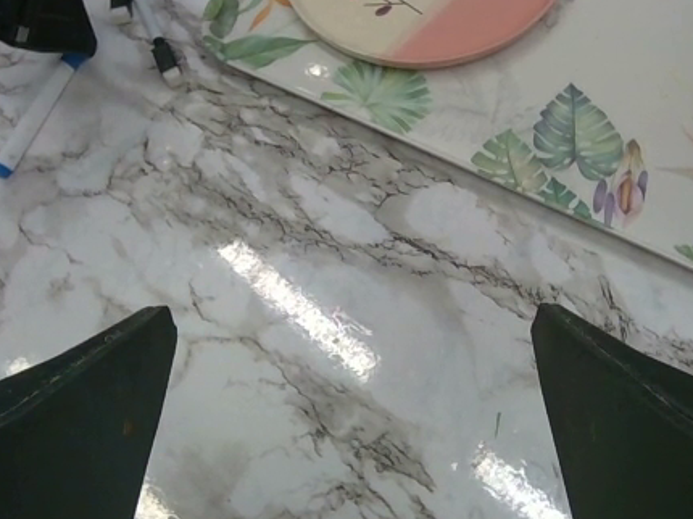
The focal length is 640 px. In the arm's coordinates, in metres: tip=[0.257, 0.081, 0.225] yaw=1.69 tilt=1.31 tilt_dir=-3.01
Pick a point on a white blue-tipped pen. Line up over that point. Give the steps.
White blue-tipped pen: pixel (8, 157)
Spot straight below the gripper: (384, 439)
Gap right in the image ≈ -0.249 m
Gap up in the image ≈ 0.183 m
Image right, in the arm's axes = (cos(yaw), sin(yaw)) = (cos(1.69), sin(1.69)) = (-0.119, 0.993)
Image up, in the arm's axes = (-sin(yaw), cos(yaw)) = (-0.993, -0.119)
Move = gap right * image right + gap up * image up = -0.249 * (-0.119, 0.993) + 0.183 * (-0.993, -0.119) = (-0.152, -0.269) m
New position = tip + move = (0.257, 0.081) + (-0.152, -0.269) = (0.105, -0.188) m
Length of the move = sqrt((-0.152)^2 + (-0.269)^2) = 0.309 m
Lined up to begin with (within 0.02 m)? 0.309 >= 0.02, so no
